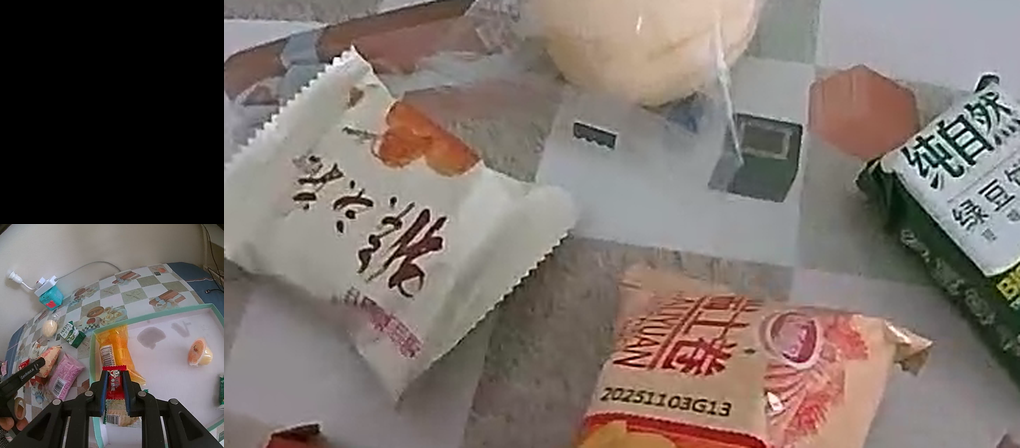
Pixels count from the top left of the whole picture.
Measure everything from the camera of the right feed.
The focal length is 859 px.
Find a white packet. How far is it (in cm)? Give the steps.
Location: (386, 232)
Opposite edges: (313, 301), (447, 131)
Apparent size = √((447 - 313)² + (301 - 131)²) = 216 px
True size ≈ 5.1 cm
Depth = focal length × true size / apparent size = 859 × 5.1 / 216 = 20.3 cm
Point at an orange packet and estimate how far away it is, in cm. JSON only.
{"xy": [693, 427], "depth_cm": 13.1}
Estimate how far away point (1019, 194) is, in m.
0.180
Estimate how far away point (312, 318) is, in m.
0.199
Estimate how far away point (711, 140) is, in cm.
21.9
